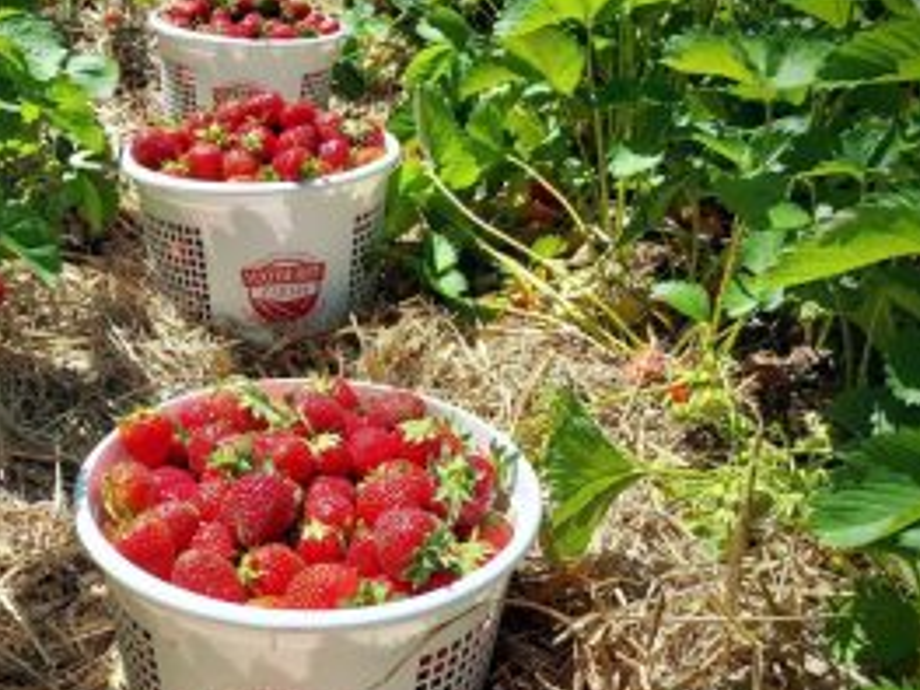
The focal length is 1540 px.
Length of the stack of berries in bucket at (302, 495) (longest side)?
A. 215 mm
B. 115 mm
A
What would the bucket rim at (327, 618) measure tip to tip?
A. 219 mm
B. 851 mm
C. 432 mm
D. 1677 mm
A
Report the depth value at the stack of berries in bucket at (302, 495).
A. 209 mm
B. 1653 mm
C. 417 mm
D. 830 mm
D
